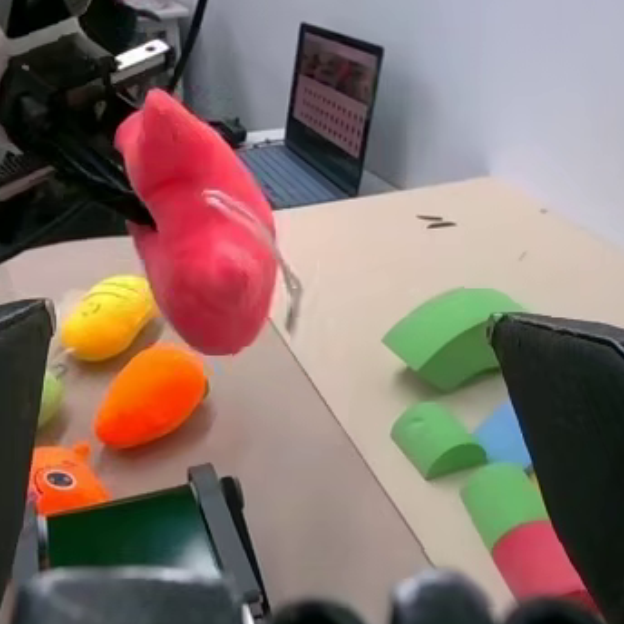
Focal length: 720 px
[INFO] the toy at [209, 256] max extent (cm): 10.2
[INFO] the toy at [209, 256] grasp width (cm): 5.7
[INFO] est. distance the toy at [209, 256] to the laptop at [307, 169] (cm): 101.0
